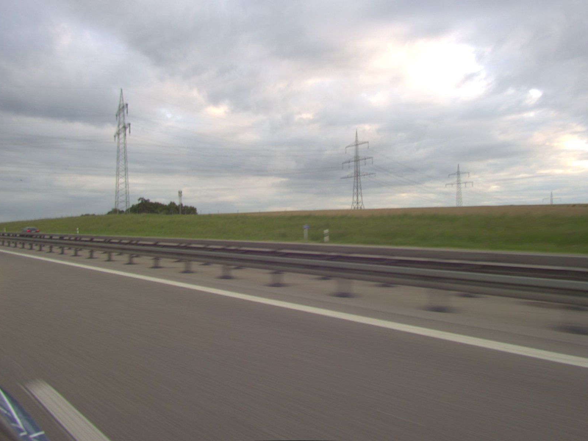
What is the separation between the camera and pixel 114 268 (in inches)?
489

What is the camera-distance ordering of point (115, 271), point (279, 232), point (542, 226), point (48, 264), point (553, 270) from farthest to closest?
point (279, 232) → point (542, 226) → point (48, 264) → point (115, 271) → point (553, 270)

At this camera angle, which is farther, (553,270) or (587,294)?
(553,270)

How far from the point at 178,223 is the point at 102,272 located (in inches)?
1764

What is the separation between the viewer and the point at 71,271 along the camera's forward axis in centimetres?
1190

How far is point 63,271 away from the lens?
39.4 feet

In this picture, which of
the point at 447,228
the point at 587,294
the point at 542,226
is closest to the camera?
the point at 587,294

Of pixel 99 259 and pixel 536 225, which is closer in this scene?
pixel 99 259

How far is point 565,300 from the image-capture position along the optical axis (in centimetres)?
490

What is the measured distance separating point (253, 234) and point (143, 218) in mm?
40336

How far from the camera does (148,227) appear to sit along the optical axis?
56.4m

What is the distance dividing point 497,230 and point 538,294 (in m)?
22.8

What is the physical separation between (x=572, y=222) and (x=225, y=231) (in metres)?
31.4

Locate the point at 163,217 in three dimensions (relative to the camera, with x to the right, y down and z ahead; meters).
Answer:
(-24.23, -0.57, 68.18)

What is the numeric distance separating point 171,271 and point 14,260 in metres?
9.21

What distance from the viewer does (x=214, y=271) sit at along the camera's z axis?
12.2 m

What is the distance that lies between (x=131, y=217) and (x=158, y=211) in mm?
7539

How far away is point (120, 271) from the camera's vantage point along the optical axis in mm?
11803

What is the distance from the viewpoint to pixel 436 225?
2932cm

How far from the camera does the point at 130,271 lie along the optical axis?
39.5 feet

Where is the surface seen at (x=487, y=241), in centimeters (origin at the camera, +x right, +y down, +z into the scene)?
(1196, 126, 2258)

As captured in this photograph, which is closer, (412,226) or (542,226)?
(542,226)

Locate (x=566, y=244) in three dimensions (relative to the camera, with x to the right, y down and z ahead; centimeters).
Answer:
(1511, 127, 2019)
